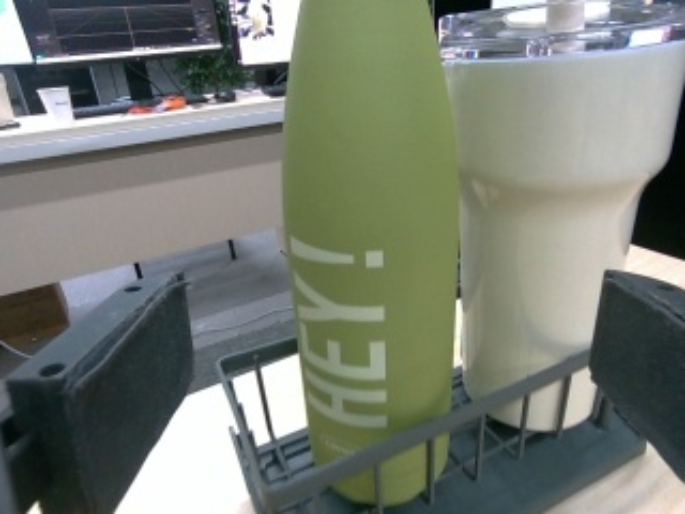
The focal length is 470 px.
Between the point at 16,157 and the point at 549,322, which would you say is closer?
the point at 549,322

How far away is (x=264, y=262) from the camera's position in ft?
7.122

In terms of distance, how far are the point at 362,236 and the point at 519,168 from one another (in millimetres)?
75

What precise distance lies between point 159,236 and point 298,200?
1.402m

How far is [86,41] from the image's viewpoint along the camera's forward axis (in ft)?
4.900

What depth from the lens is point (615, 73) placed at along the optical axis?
162mm

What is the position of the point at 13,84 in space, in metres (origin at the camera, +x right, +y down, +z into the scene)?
(-2.483, -1.305, 3.559)

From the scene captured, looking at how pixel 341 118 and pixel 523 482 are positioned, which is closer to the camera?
pixel 341 118

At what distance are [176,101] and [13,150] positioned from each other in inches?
18.35

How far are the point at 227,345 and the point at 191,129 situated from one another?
27.78 inches

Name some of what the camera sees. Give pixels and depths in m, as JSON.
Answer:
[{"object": "green bottle", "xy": [373, 245], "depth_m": 0.159}]

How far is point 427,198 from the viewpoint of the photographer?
0.519 feet

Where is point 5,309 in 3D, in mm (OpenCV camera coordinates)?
(-1158, 181, 1619)

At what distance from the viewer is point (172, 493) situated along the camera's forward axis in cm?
29.5

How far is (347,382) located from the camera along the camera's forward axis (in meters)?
0.184

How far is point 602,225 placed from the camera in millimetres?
194

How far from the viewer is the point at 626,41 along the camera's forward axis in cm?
15.9

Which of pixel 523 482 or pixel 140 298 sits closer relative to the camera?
pixel 140 298
